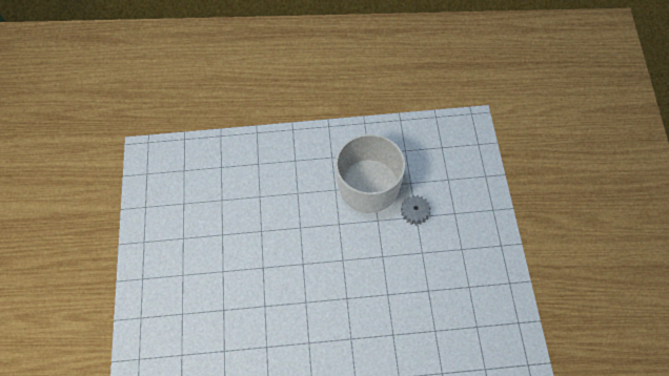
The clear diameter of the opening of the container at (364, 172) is 7.3 cm.
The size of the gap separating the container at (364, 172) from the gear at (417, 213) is 1.0 cm.
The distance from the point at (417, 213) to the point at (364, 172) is 8.3 cm.
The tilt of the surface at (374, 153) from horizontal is 85 degrees.
